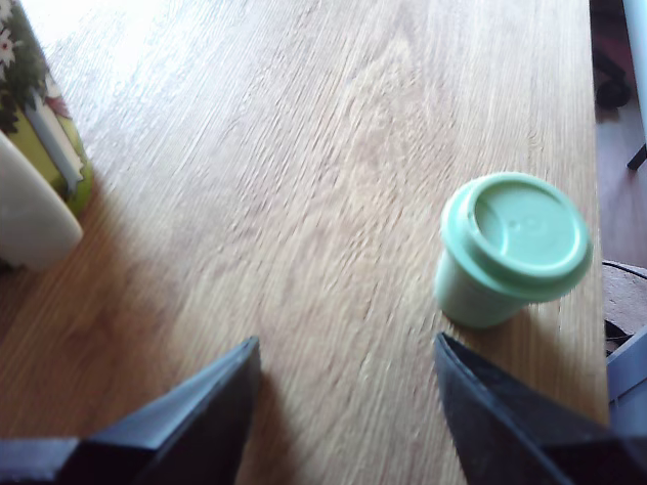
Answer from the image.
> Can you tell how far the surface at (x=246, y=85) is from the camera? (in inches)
approx. 7.7 inches
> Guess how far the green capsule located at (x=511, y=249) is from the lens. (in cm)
approx. 11.1 centimeters
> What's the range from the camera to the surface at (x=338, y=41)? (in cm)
approx. 21.2 centimeters
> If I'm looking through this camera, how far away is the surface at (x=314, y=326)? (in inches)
approx. 5.6 inches
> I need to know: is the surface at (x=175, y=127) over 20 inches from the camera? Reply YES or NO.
NO
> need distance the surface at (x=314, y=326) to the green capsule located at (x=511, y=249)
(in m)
approx. 0.061 meters
